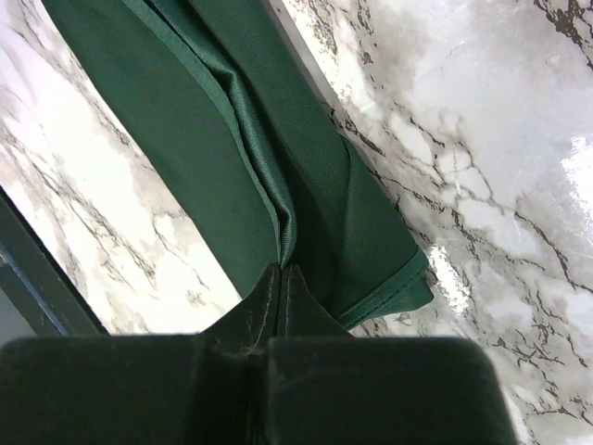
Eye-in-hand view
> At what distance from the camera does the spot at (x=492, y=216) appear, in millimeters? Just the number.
140
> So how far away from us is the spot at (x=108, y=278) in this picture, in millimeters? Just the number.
290
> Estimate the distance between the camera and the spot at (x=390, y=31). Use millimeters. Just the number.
129
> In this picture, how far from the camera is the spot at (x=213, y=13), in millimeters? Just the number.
147
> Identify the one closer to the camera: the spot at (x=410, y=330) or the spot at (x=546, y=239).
spot at (x=546, y=239)
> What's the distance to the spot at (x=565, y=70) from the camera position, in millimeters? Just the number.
112
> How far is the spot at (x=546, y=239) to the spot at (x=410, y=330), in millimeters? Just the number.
75
